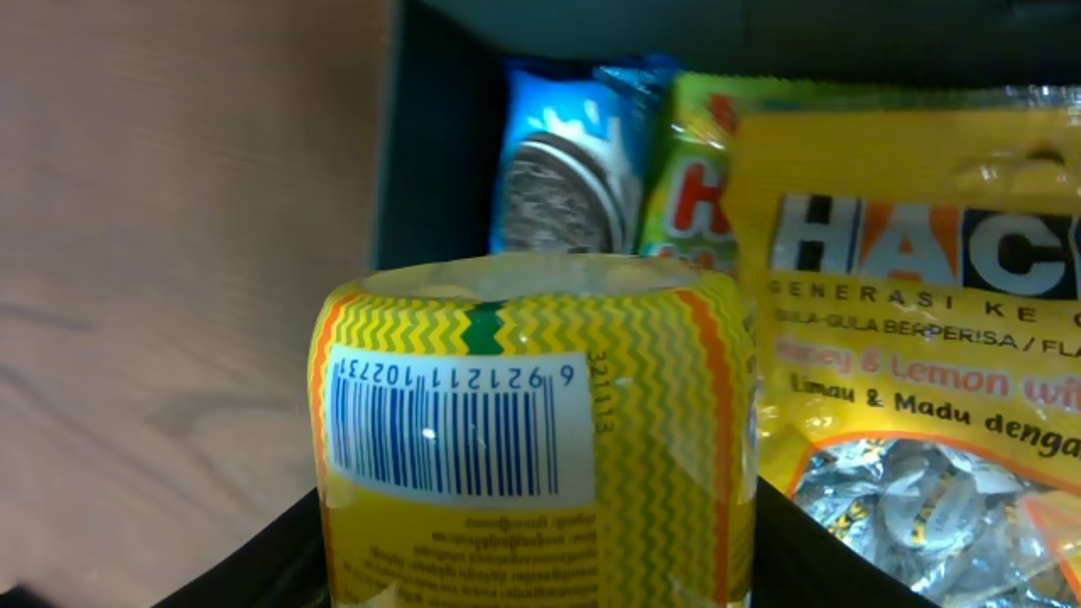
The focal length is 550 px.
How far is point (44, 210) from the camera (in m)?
0.306
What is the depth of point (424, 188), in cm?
14.7
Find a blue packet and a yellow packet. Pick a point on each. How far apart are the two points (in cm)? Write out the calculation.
Blue packet: pixel (583, 112), depth ≈ 14.4 cm
Yellow packet: pixel (906, 210), depth ≈ 12.0 cm
Difference in the image plane ≈ 7.5 cm
Depth difference = 14.4 - 12.0 = 2.4 cm
Total distance = √(difference in the image plane² + depth difference²) = √(7.5² + 2.4²) = 7.9 cm
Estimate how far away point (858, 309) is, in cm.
11.9
